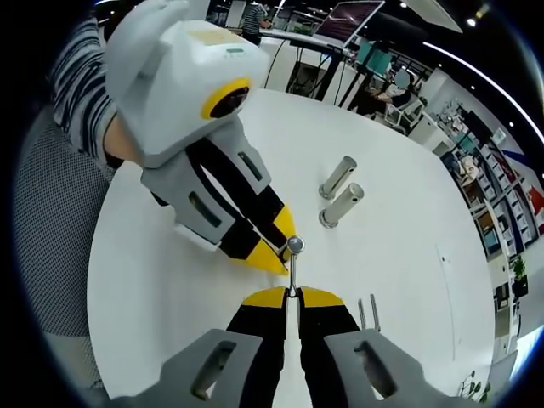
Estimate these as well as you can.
**ok so the point at [390, 115] and the point at [137, 229], which one is further away from the camera in this shot
Return JSON.**
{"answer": "point at [390, 115]"}

**At what distance from the camera does the point at [346, 87] appear? [mm] Return JSON.**
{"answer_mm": 1546}

**Between the point at [390, 115] and the point at [180, 205], what's the distance? [mm] Return JSON.**
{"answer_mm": 2632}

**How far off is the point at [180, 205] from whoever took this picture? [mm] Return JSON.**
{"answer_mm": 92}

**How far would I have to move to get from the point at [298, 134] to the point at [346, 87] in a straight line? [mm] Return JSON.**
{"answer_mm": 1817}

**What distance is there between the point at [184, 140] and the point at [137, 229]? [mm] Return JSON.**
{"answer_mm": 141}

**Find the depth of the point at [196, 284]. [mm] Return JSON.**
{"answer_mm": 143}

**How far away from the viewer does the point at [184, 140] sit? [mm] Return JSON.**
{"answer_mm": 77}

